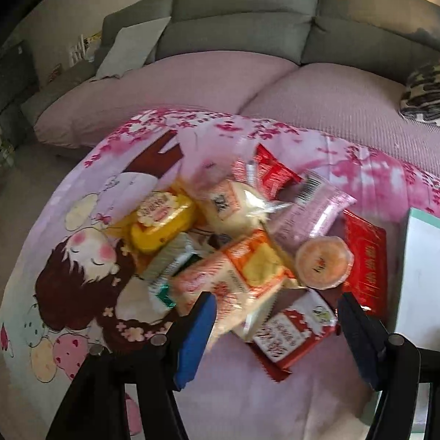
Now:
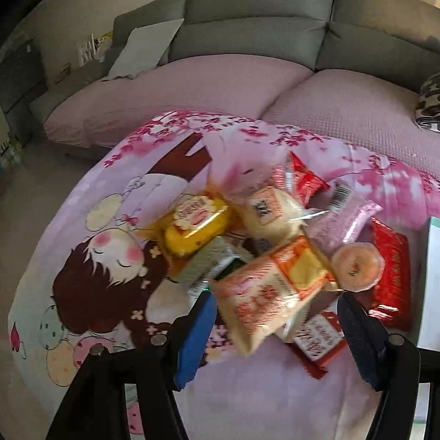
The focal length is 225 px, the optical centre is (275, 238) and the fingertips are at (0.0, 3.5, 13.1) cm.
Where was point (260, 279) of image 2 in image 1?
[212, 275]
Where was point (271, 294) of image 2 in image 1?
[223, 291]
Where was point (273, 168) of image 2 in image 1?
[233, 161]
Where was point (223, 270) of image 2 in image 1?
[180, 267]
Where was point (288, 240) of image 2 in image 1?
[245, 234]
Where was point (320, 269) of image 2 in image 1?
[277, 265]
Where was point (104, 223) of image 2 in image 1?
[81, 222]
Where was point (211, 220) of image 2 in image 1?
[174, 216]
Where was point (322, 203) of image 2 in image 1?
[291, 195]
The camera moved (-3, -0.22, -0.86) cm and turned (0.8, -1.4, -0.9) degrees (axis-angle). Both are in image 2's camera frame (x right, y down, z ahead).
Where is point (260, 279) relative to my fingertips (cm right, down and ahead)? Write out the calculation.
Same point in image 1: (212, 275)
Lens distortion: small
With the camera's turn undone = (212, 275) rotated by (-0.8, 1.4, 0.9) degrees = (217, 277)
Disparity in x = 217 − 260 = -43 px
Pixels from centre = 217 − 275 = -58 px
Depth = (focal length × move right − pixels from centre × move ahead) ÷ disparity = (225 × (-3) − (-58) × (-0.86)) ÷ (-43) = (-675 − 49.88) ÷ (-43) = -724.88 ÷ (-43) = 16.9 cm
Right of the camera = (x − centre x) × depth ÷ focal length = (260 − 275) × 16.9 ÷ 225 = -1.1 cm
Down from the camera = (y − centre y) × depth ÷ focal length = (279 − 238) × 16.9 ÷ 225 = 3.1 cm
From the fingertips = (right, down, depth) − fingertips = (-1.1, 3.1, 16.9) − (0.0, 3.5, 13.1) = (-1.1, -0.4, 3.8) cm
Would the fingertips close on that exact spot? no
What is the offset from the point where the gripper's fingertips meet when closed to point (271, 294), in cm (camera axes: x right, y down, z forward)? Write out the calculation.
Same point in image 1: (223, 291)
Lens distortion: small
With the camera's turn undone = (223, 291) rotated by (-0.8, 1.4, 0.9) degrees = (228, 293)
Disparity in x = 228 − 271 = -43 px
Pixels from centre = 228 − 275 = -47 px
Depth = (focal length × move right − pixels from centre × move ahead) ÷ disparity = (225 × (-3) − (-47) × (-0.86)) ÷ (-43) = (-675 − 40.42) ÷ (-43) = -715.42 ÷ (-43) = 16.6 cm
Right of the camera ≈ -0.3 cm
Down from the camera ≈ 4.3 cm
From the fingertips = (right, down, depth) − fingertips = (-0.3, 4.3, 16.6) − (0.0, 3.5, 13.1) = (-0.3, 0.8, 3.5) cm
Would the fingertips close on that exact spot? no
